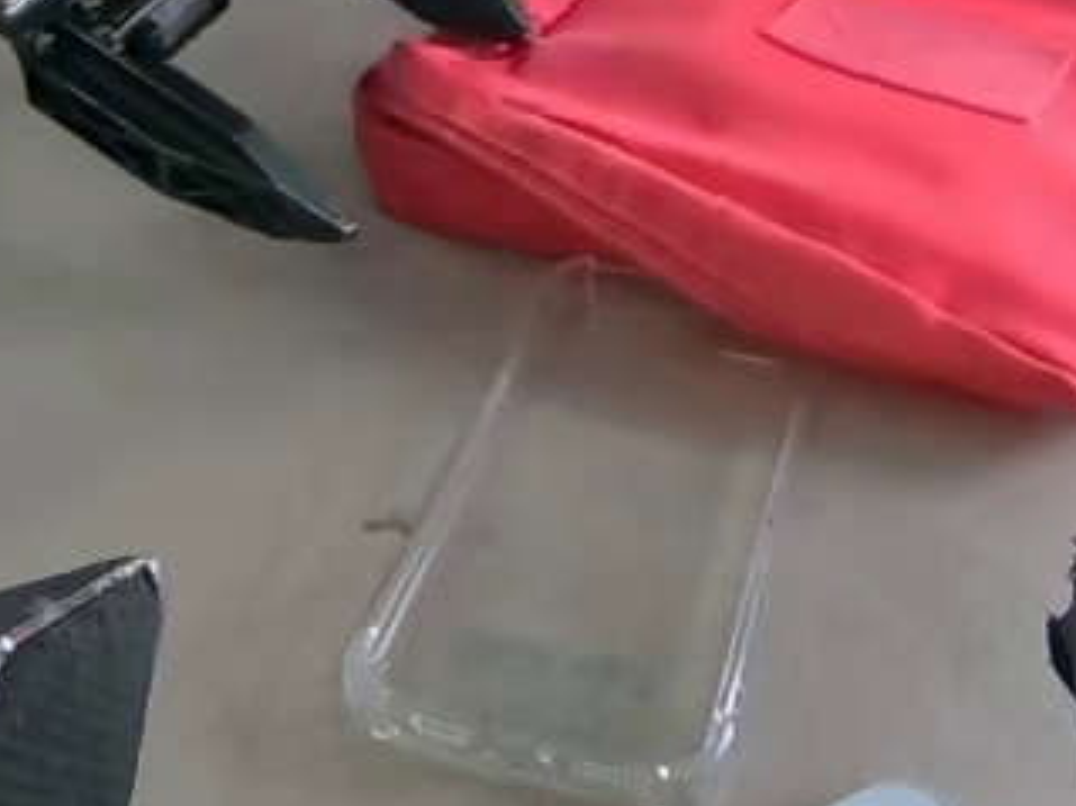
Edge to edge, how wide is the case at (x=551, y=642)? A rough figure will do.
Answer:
It measures about 6 cm.
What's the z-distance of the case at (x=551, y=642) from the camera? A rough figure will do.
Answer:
The case at (x=551, y=642) sits about 23 cm away.
